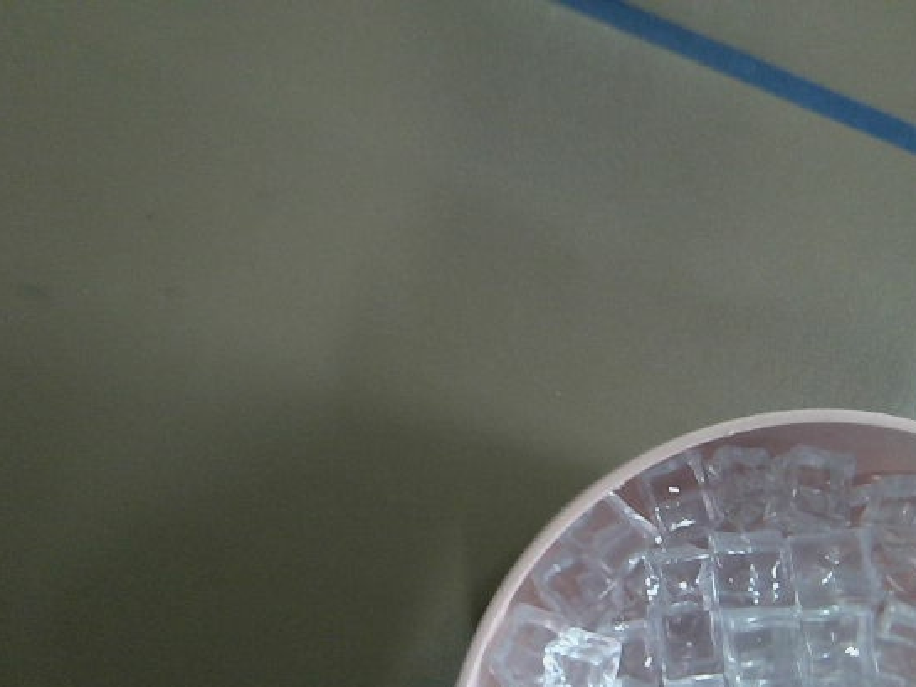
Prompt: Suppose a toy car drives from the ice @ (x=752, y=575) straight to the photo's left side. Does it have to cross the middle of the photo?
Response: Yes

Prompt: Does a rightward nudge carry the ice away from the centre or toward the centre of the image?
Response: Away from the centre

